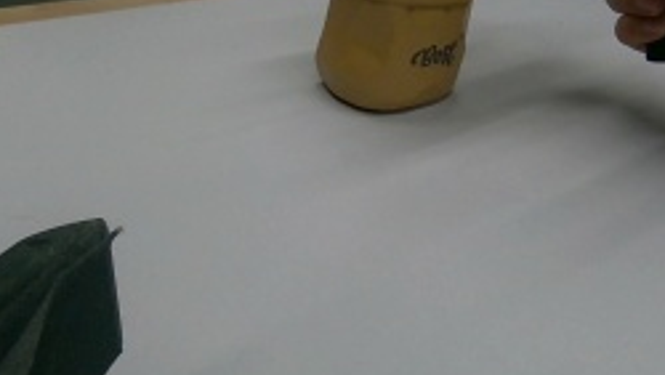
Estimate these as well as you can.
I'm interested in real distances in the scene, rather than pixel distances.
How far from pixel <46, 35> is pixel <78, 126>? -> 0.13 m
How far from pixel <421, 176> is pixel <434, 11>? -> 0.09 m
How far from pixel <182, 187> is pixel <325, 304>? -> 0.09 m
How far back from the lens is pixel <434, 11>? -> 0.29 m
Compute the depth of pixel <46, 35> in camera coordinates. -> 0.37 m
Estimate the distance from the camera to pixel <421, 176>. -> 0.27 m
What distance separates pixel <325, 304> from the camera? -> 0.20 m
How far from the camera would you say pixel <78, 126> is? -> 0.28 m
